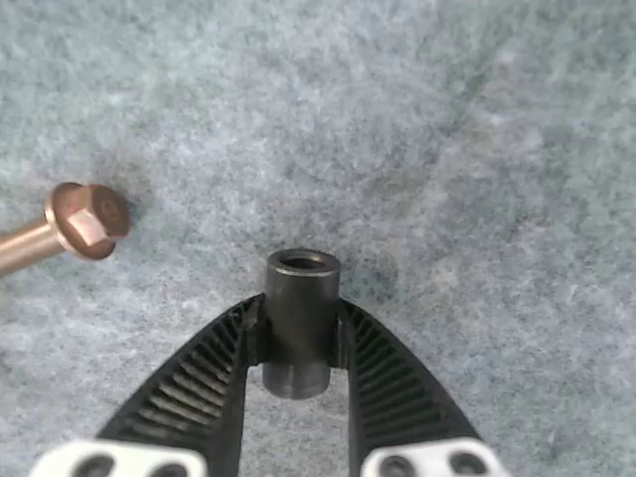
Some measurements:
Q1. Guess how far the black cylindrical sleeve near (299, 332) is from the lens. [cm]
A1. about 11.0 cm

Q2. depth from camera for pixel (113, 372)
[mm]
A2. about 133 mm

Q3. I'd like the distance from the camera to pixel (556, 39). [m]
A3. about 0.107 m

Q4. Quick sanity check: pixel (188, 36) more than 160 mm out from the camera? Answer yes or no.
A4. no

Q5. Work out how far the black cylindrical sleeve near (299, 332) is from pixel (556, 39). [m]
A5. about 0.094 m

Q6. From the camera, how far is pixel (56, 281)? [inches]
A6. about 4.9 in

